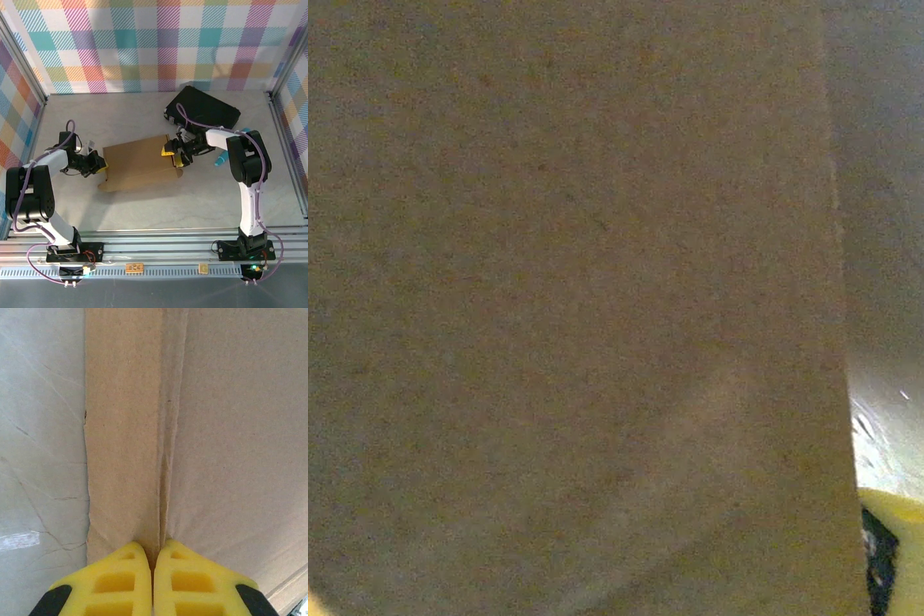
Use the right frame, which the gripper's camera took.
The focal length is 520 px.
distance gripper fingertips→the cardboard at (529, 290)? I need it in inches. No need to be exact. Approx. 2 inches.
